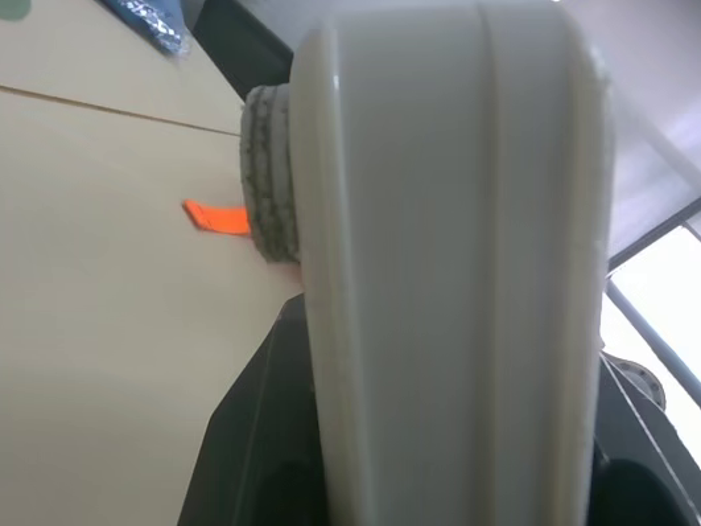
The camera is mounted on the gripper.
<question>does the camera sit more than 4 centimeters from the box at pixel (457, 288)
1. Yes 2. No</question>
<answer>1</answer>
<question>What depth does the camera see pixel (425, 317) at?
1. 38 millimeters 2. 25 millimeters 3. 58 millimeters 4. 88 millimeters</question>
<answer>3</answer>
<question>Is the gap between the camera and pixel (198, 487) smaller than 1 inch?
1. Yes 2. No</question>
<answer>2</answer>
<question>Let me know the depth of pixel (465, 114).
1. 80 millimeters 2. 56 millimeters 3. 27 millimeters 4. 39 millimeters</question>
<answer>2</answer>
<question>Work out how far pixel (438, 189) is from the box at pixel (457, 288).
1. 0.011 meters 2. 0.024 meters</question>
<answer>1</answer>
